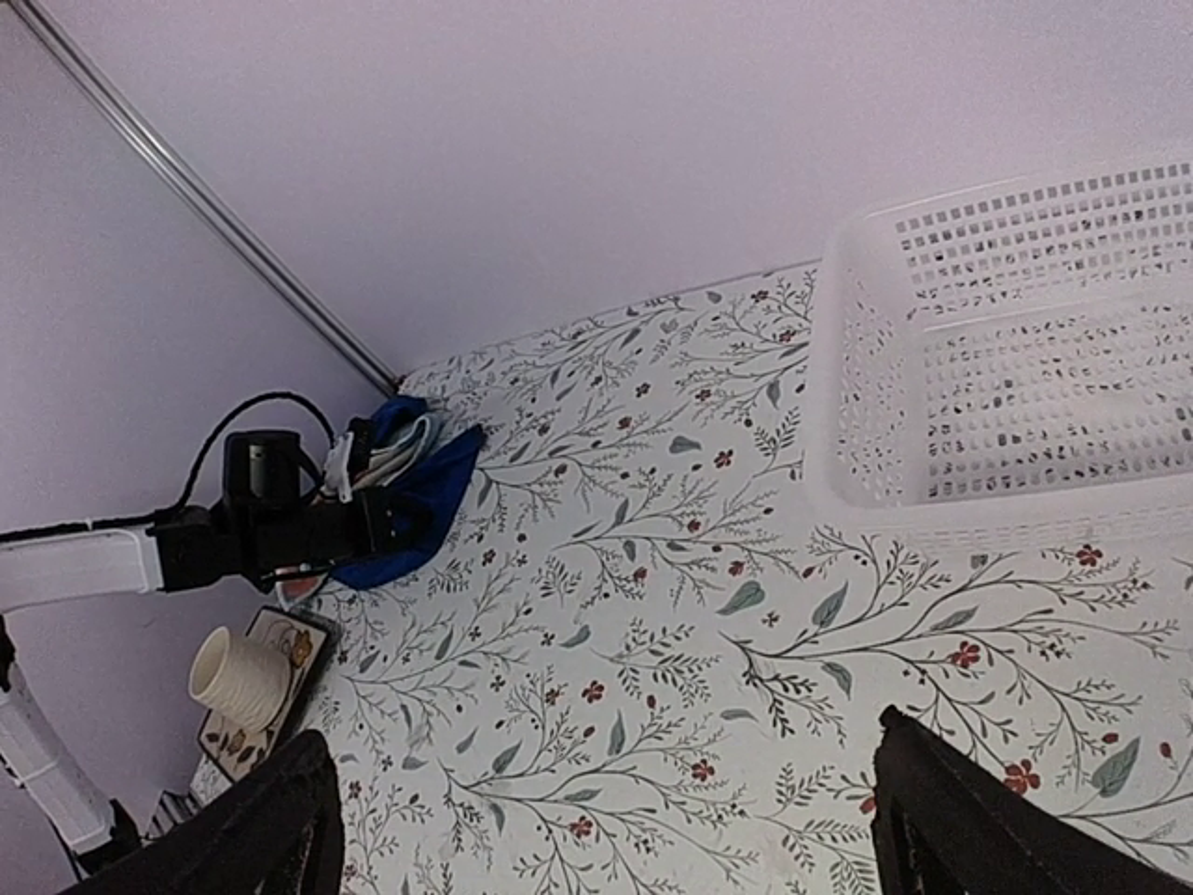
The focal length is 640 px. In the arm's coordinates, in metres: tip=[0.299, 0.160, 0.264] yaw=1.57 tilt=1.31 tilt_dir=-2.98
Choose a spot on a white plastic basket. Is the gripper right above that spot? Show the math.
White plastic basket: pixel (1000, 371)
Going straight down, the gripper lands at: (890, 871)
Error right in the image ≈ 0.167 m
Error up in the image ≈ 0.273 m
Image right, in the arm's axes = (cos(yaw), sin(yaw)) = (cos(1.57), sin(1.57)) = (0.001, 1.000)
Image up, in the arm's axes = (-sin(yaw), cos(yaw)) = (-1.000, 0.001)
Move = error right · image right + error up · image up = 0.167 · (0.001, 1.000) + 0.273 · (-1.000, 0.001) = (-0.273, 0.167) m
New position = tip + move = (0.299, 0.160) + (-0.273, 0.167) = (0.026, 0.327) m
Length of the move = √((-0.273)² + 0.167²) = 0.320 m
Lined up (within 0.02 m)? 0.320 ≥ 0.02, so no
